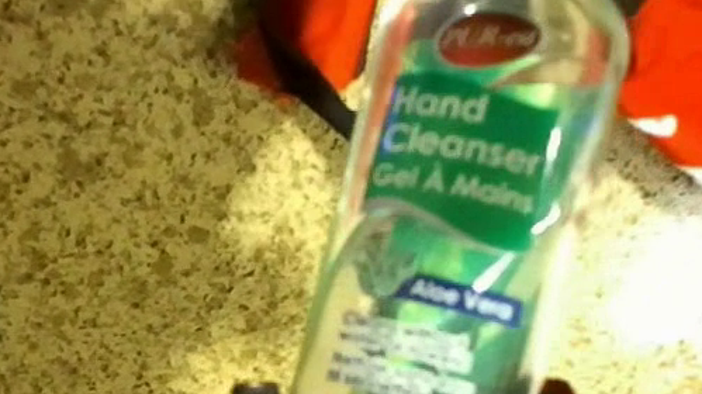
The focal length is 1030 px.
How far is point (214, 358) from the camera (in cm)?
42.5
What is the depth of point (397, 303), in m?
0.151
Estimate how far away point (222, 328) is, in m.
0.418
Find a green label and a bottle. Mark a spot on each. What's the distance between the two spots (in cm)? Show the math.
Green label: at (464, 152), depth ≈ 14.8 cm
Bottle: at (501, 40), depth ≈ 14.7 cm
Offset across the image ≈ 1.7 cm
Depth offset = 14.8 - 14.7 = 0.1 cm
Total distance = √(offset across the image² + depth offset²) = √(1.7² + 0.1²) = 1.7 cm
